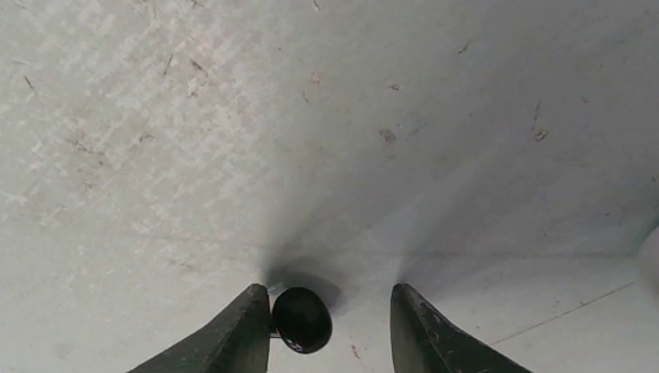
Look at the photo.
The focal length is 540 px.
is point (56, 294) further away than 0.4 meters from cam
nope
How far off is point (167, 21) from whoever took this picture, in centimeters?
around 11.1 centimeters
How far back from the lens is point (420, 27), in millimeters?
around 107 millimeters
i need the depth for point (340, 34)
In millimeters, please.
around 109 millimeters
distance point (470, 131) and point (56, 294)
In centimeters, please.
around 12.9 centimeters
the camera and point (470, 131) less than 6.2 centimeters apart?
nope
